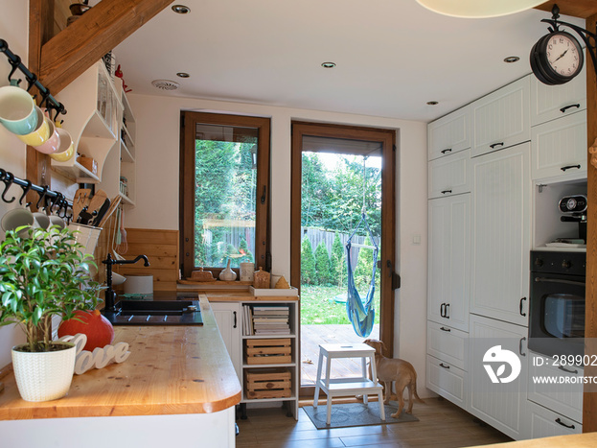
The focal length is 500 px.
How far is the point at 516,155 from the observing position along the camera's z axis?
3163 millimetres

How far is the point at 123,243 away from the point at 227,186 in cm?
102

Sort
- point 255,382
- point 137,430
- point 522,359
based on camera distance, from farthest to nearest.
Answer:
point 255,382 > point 522,359 > point 137,430

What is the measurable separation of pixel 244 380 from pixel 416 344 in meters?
1.53

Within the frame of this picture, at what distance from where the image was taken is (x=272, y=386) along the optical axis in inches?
143

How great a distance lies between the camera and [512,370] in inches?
124

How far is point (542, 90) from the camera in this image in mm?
2966

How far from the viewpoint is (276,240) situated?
4.03 metres

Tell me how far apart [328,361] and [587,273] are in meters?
2.03

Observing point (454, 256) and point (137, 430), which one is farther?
point (454, 256)

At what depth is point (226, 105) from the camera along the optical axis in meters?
3.94

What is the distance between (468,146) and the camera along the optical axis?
372 centimetres

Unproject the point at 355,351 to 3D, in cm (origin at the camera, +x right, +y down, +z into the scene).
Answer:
(43, 95, 372)

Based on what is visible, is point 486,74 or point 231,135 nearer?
point 486,74

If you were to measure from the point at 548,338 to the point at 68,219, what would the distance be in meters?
2.58

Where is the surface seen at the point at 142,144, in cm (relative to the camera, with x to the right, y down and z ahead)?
(-118, -60, 381)

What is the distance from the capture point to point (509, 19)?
94.7 inches

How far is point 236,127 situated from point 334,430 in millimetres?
2428

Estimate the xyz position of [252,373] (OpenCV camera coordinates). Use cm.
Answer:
(-34, 110, 369)

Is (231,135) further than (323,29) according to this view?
Yes

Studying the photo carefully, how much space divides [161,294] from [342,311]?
1609 mm

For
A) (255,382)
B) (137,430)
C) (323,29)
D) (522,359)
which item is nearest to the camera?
(137,430)

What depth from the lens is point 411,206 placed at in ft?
14.1
